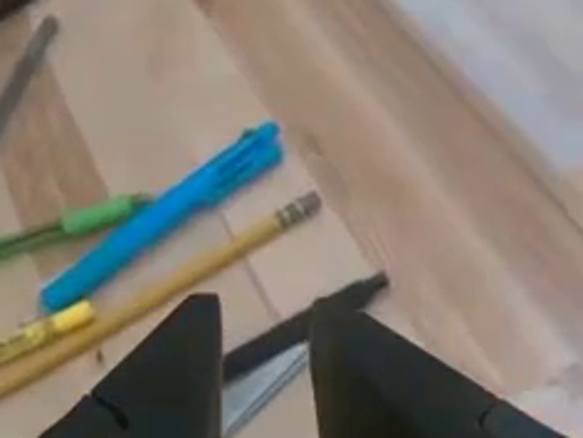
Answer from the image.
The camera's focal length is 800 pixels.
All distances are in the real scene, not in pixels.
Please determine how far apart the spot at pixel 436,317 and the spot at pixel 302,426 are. roughly 68 millimeters
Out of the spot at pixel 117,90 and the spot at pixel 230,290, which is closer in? the spot at pixel 230,290
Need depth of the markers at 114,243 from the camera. roughly 361 millimeters
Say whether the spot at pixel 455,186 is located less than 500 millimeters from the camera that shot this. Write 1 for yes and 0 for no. 1
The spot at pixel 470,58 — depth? roughly 385 millimeters
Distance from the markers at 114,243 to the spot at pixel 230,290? roughly 58 millimeters
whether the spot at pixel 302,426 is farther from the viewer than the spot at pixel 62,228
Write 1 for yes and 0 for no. 0
